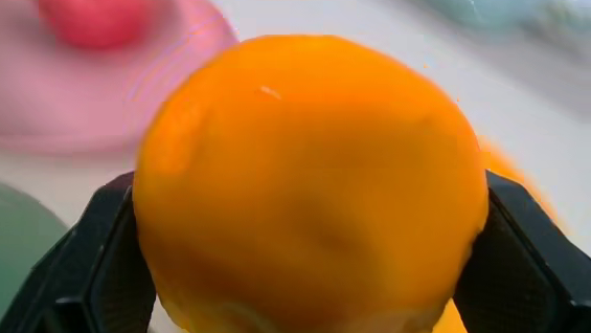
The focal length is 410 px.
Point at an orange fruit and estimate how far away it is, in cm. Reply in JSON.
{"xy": [310, 208], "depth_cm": 5.8}
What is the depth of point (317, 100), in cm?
6.3
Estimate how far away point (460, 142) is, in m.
0.07
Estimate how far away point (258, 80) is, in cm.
6.6
